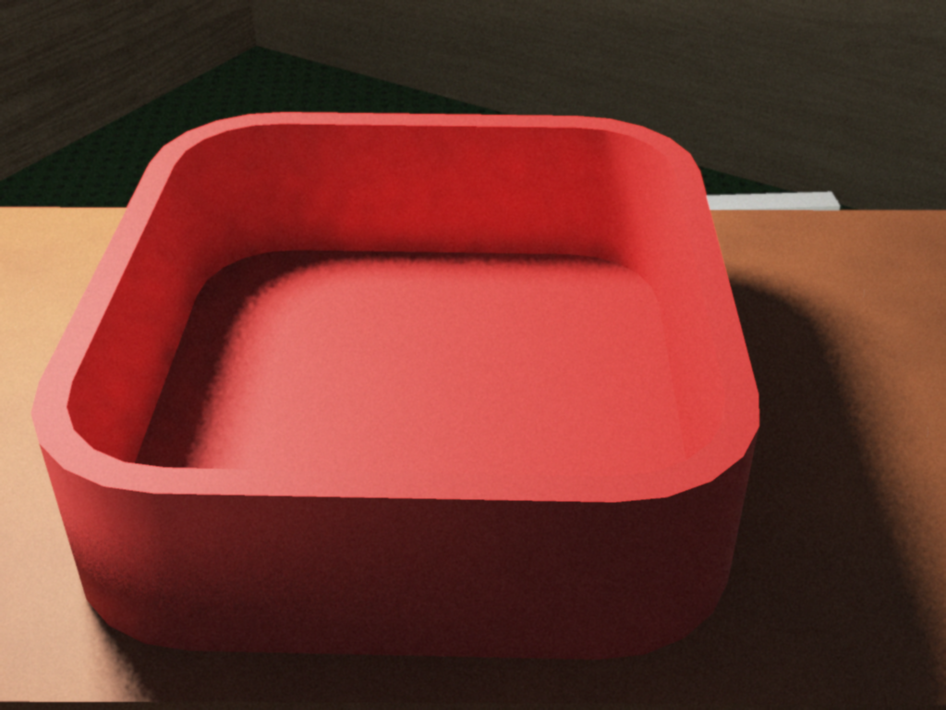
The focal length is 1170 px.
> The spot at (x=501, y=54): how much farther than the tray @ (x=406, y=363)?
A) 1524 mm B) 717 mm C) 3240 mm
C
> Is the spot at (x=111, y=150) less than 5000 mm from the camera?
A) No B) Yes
B
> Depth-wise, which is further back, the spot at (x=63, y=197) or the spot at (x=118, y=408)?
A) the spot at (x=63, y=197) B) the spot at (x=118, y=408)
A
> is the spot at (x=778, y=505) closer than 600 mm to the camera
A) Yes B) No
A
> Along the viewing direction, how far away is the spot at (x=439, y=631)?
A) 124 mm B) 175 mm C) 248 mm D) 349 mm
C
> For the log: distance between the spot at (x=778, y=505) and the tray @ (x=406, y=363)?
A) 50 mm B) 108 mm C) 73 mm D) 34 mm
B
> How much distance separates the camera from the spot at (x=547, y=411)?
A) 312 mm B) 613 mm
A
